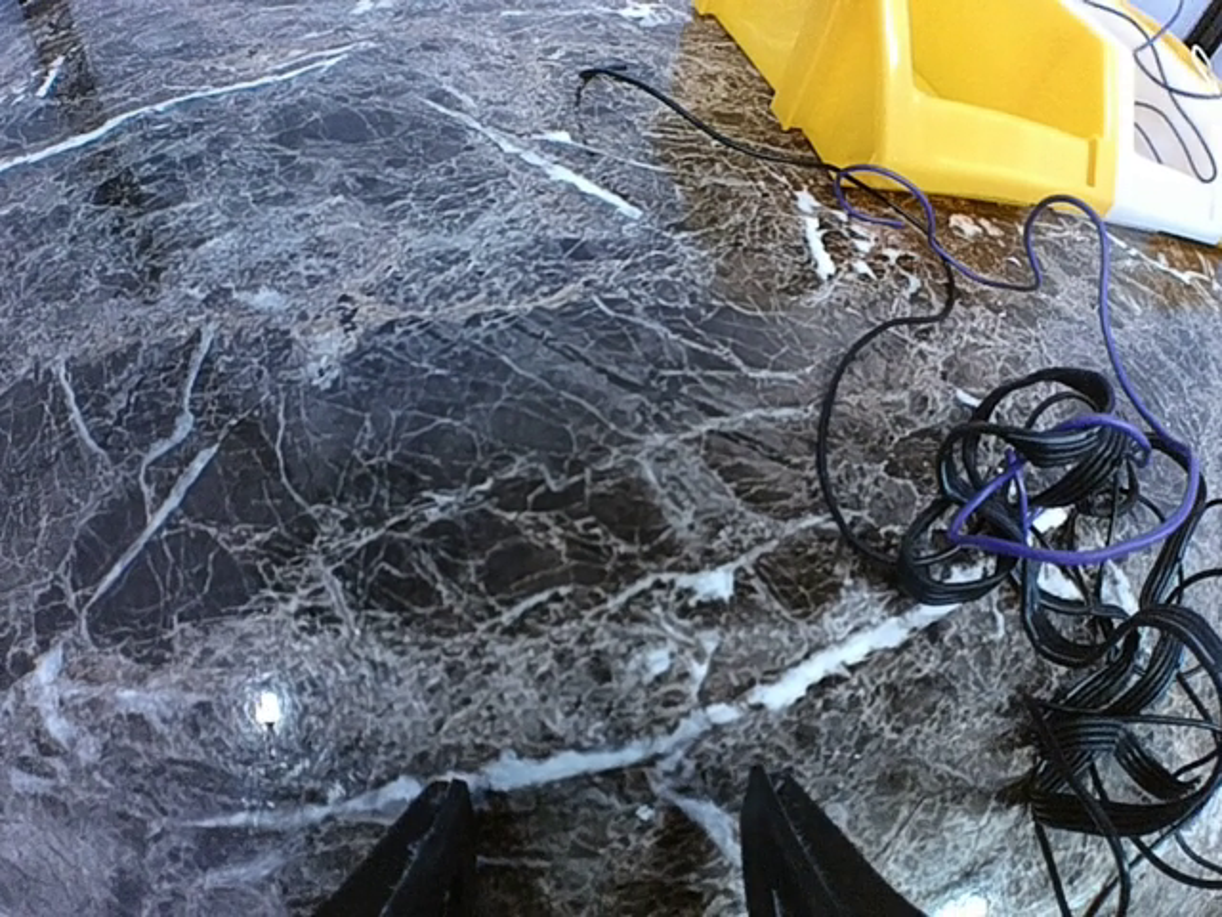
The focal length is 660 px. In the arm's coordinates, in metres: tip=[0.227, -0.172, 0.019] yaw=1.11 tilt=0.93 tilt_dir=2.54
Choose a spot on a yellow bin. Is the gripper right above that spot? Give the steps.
Yellow bin: at (965, 106)
Going straight down, the gripper lands at: (597, 806)
Error right in the image ≈ 0.106 m
Error up in the image ≈ 0.170 m
Image right, in the arm's axes = (cos(yaw), sin(yaw)) = (cos(1.11), sin(1.11)) = (0.445, 0.896)
Image up, in the arm's axes = (-sin(yaw), cos(yaw)) = (-0.896, 0.445)
Move = error right × image right + error up × image up = 0.106 × (0.445, 0.896) + 0.170 × (-0.896, 0.445) = (-0.105, 0.171) m
Goal = tip + move = (0.227, -0.172) + (-0.105, 0.171) = (0.122, -0.001) m
Distance to move = √((-0.105)² + 0.171²) = 0.201 m
Lined up (within 0.02 m)? 0.201 ≥ 0.02, so no
